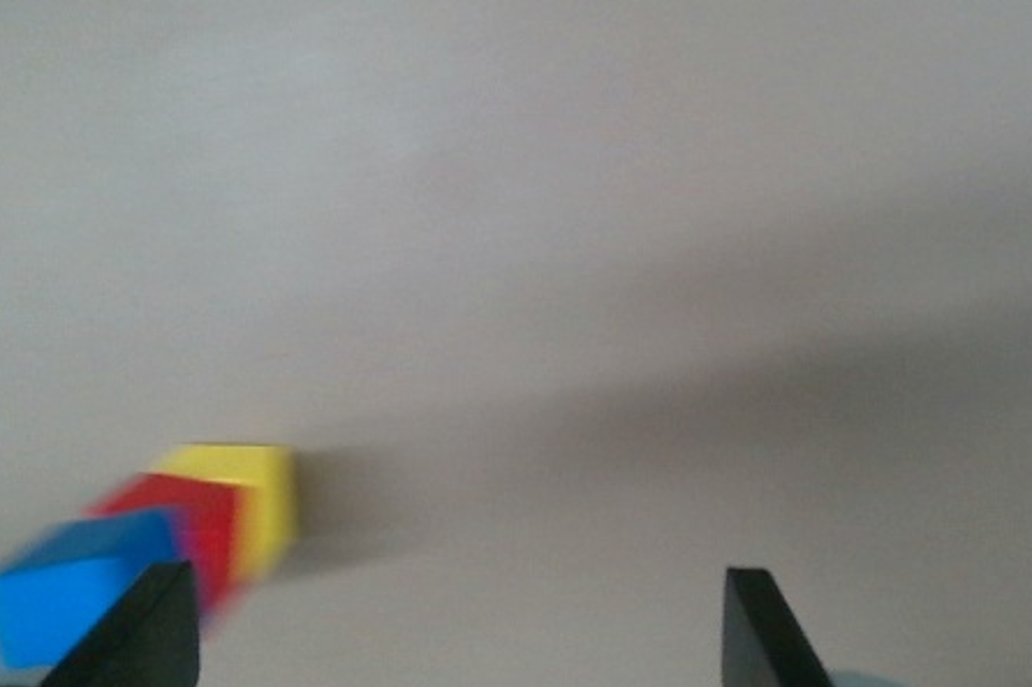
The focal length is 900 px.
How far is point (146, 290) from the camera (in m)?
0.439
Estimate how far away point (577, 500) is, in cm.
43.7
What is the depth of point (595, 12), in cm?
40.9
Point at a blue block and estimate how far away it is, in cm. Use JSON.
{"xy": [56, 586], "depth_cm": 29.9}
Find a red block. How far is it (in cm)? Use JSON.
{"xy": [202, 505], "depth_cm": 36.9}
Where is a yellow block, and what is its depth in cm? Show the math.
Position in the image: (262, 470)
Edge pixels: (211, 445), (286, 548)
Span in pixels = √((286 - 211)² + (548 - 445)²) = 127 px
Actual span ≈ 6.2 cm
Depth = focal length · actual span / span in pixels = 900 · 6.2 / 127 = 43.9 cm
